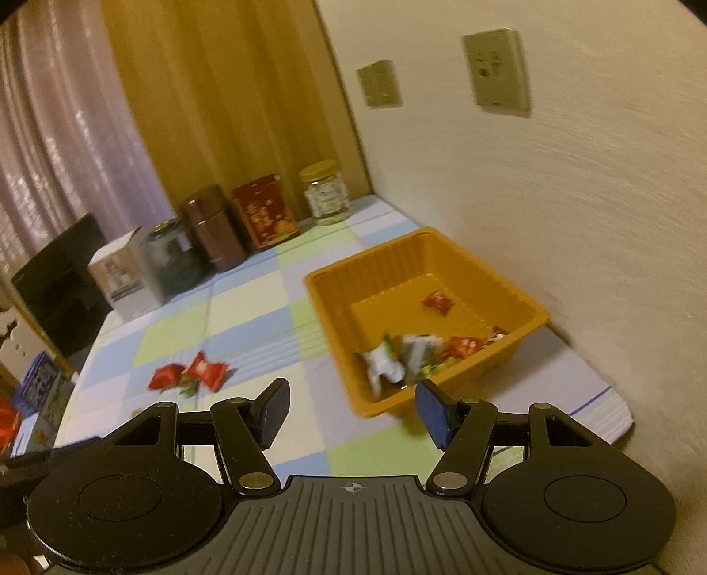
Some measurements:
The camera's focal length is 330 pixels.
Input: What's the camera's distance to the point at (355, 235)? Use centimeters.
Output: 69.3 cm.
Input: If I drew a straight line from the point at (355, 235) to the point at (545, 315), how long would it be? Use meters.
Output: 0.475 m.
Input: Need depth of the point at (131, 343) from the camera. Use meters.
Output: 0.619 m.
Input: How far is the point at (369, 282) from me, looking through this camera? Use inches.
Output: 19.5 in.
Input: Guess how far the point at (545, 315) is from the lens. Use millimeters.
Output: 284 mm.
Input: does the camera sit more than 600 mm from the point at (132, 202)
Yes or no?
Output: Yes.
